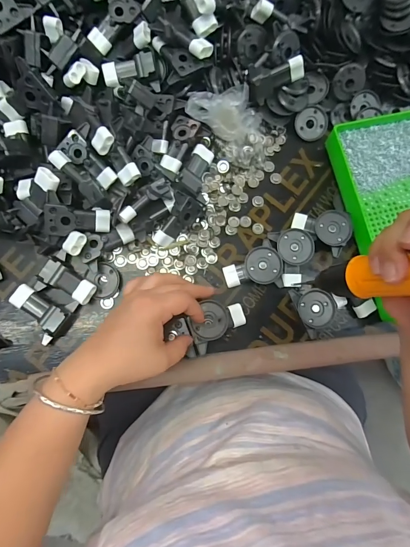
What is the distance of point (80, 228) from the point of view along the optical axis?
0.34 m

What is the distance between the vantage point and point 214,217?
38.2cm

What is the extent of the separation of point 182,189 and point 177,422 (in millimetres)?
269

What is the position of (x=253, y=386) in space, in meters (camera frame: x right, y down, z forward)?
(0.060, 0.139, 0.382)

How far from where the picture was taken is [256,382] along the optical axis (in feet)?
1.28

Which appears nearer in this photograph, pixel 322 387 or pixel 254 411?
pixel 254 411

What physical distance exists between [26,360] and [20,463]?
0.446 feet

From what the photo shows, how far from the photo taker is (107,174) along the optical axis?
0.35 metres

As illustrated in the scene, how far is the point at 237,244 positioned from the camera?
38.3 centimetres

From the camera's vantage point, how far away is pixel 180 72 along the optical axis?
1.131 feet

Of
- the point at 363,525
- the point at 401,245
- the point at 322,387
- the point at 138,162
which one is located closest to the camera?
the point at 401,245

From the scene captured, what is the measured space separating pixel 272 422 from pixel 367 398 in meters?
0.31

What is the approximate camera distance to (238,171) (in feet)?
1.29

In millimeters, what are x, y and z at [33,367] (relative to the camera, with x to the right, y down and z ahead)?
(-195, 107, 352)

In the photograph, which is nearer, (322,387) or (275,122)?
(275,122)

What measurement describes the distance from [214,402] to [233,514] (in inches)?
5.47

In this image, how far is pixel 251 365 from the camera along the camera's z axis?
351 mm

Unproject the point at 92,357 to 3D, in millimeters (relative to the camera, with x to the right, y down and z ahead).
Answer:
(-94, 70, 257)

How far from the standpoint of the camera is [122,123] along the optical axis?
34.4cm

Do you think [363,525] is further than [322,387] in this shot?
No

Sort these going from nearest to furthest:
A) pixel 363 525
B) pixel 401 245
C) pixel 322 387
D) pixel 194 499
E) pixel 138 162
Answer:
pixel 401 245 < pixel 363 525 < pixel 194 499 < pixel 138 162 < pixel 322 387

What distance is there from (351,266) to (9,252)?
14.73 inches

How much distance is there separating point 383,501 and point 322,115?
41.3 cm
